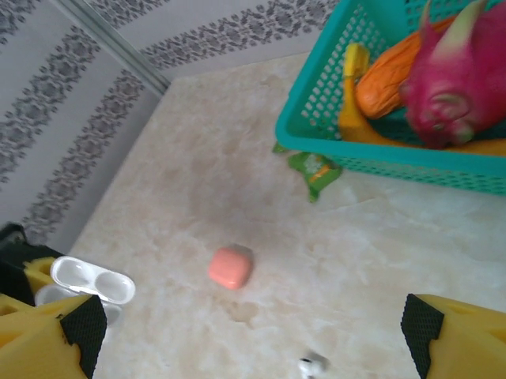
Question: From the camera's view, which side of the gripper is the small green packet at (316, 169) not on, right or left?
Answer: left

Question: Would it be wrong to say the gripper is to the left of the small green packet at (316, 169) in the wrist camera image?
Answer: no

